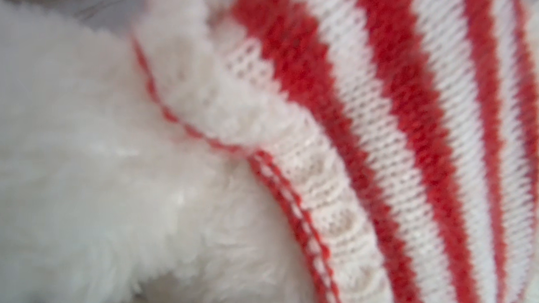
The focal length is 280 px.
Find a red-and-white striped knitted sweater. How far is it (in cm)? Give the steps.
Position in the image: (361, 75)
Endpoints: (283, 211), (533, 35)
Apparent span = √((533 − 283)² + (211 − 35)²) = 306 px
True span ≈ 6.7 cm
Depth = focal length × true span ÷ apparent span = 280 × 6.7 ÷ 306 = 6.1 cm
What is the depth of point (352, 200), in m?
0.066
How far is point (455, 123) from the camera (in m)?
0.062
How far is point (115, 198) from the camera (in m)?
0.062
